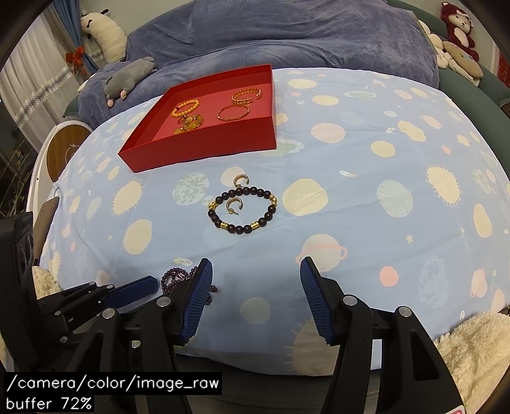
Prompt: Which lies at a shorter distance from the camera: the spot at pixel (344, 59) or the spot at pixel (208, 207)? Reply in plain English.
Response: The spot at pixel (208, 207), by the look of it.

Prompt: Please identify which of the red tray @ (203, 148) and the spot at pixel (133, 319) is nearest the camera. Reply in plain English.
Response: The spot at pixel (133, 319) is closer to the camera.

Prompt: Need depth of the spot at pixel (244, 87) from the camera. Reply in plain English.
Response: I'd say 37.2 centimetres.

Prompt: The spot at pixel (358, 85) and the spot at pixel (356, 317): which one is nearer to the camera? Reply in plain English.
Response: The spot at pixel (356, 317) is closer to the camera.

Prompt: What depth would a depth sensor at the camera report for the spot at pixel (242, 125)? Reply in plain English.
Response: It's about 21.1 centimetres away.

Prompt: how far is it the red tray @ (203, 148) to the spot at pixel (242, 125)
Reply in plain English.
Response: Best guess: 6.5 centimetres.

